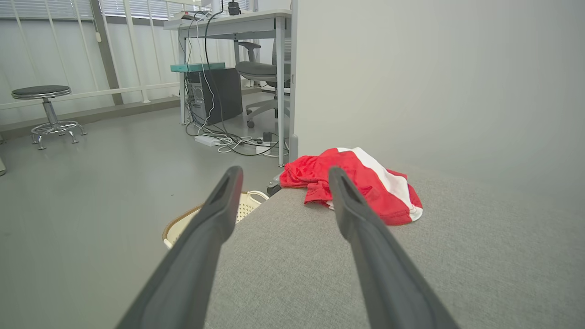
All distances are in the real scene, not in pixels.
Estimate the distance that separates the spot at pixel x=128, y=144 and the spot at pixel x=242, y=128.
91.1 cm
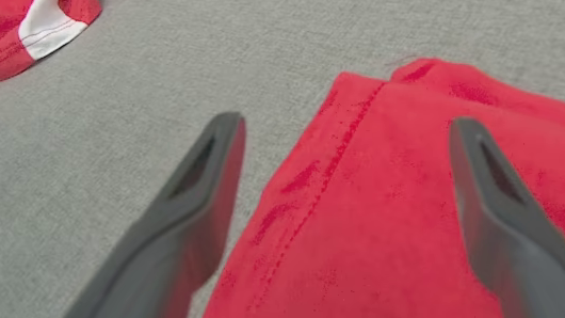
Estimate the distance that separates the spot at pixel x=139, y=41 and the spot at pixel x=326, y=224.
23.6 cm
